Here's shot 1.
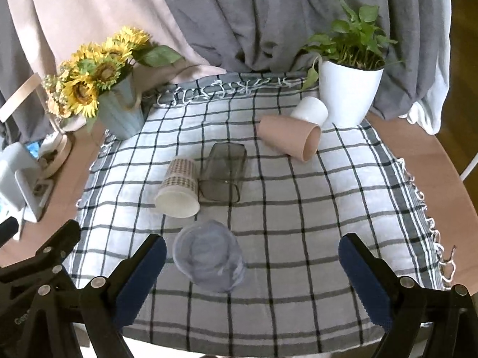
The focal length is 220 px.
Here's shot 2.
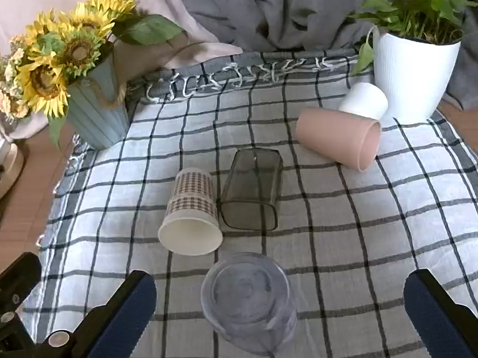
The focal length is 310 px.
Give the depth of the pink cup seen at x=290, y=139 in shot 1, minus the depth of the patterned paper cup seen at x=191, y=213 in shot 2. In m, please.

0.056 meters.

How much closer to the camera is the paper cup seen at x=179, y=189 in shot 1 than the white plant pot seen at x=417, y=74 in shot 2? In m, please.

0.085 meters.

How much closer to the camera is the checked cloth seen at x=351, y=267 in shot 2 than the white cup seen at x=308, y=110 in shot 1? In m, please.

0.083 meters.

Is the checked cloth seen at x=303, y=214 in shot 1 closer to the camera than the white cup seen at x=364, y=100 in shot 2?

Yes.

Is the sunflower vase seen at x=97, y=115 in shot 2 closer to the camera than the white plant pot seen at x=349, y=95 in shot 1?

No.

